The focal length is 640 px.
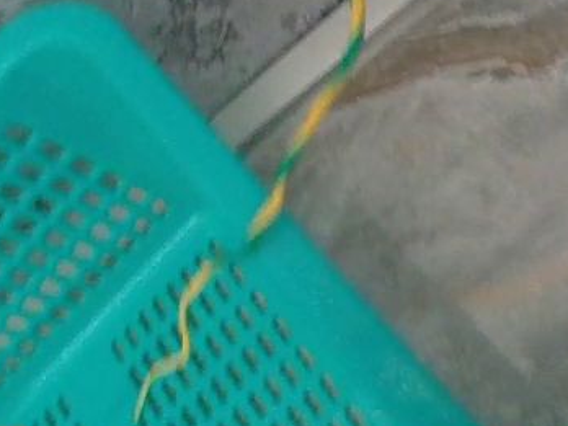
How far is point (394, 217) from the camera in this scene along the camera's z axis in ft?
0.82

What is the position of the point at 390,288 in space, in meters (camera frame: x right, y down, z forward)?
(0.042, 0.029, 0.246)

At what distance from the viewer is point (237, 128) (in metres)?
0.29

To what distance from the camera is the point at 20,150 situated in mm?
220

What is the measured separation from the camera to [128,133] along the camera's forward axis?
0.22 m

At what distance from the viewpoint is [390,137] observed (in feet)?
0.85

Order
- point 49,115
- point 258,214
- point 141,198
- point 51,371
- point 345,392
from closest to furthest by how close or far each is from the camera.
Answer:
1. point 258,214
2. point 49,115
3. point 345,392
4. point 141,198
5. point 51,371

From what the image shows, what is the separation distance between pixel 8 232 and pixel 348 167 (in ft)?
0.43

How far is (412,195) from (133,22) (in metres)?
0.12

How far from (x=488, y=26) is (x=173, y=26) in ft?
0.41

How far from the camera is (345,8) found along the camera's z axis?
11.31 inches

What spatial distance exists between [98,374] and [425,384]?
0.633 ft

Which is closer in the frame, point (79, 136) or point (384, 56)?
point (79, 136)

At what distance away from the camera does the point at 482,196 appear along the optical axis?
0.24m

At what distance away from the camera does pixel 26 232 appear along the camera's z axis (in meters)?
0.25

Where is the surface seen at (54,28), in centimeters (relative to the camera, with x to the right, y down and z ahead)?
(-6.7, -5.4, 19.4)

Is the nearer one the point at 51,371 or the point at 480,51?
the point at 480,51
